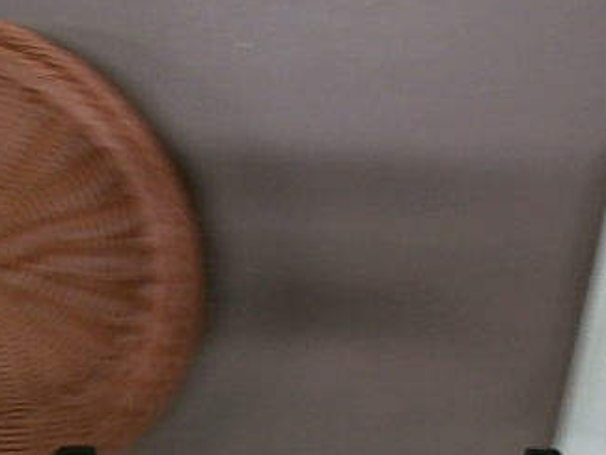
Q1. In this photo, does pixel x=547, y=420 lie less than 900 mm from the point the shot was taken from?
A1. yes

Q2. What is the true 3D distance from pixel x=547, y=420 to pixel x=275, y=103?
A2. Estimated: 286 mm.

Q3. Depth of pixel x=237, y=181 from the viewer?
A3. Pixel x=237, y=181 sits about 459 mm away.

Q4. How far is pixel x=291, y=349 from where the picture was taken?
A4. Close to 485 mm.

